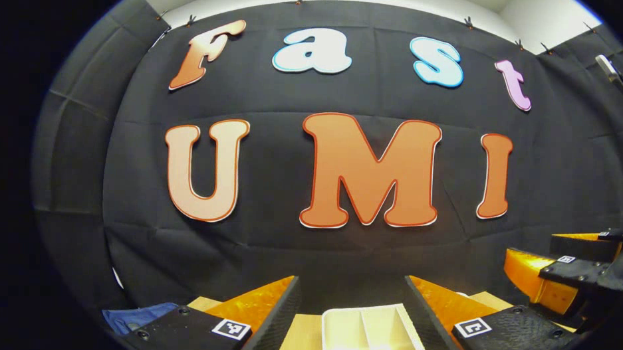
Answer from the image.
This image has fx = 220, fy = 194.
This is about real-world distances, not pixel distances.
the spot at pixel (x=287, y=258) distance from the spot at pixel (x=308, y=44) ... 29 inches.
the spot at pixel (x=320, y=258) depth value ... 22 inches.
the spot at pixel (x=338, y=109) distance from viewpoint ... 21 inches.
